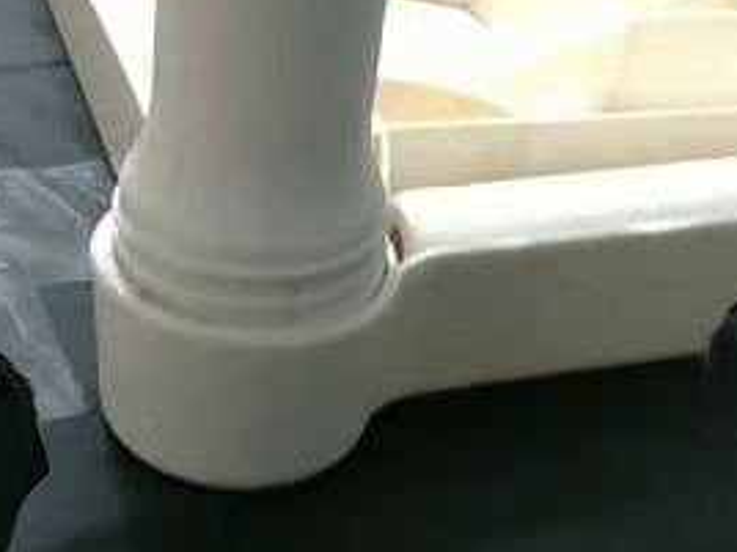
(1) Depth to the socket at [243, 361], please. Report lengths in millimetres.
Solution: 171 mm.
(2) Depth to the surface at [408, 402], please. Report lengths in millimetres.
Solution: 208 mm.
(3) Depth to the surface at [518, 243], please. Report lengths in millimetres.
Solution: 191 mm.
(4) Depth to the surface at [67, 53], please. Report lengths in millimetres.
Solution: 326 mm.
(5) Depth to the surface at [589, 339], please. Report lengths in millimetres.
Solution: 212 mm.
(6) Depth to the surface at [606, 545], please. Report lengths in millimetres.
Solution: 185 mm.
(7) what depth is the surface at [565, 514] at
Report lengths in millimetres.
Solution: 190 mm.
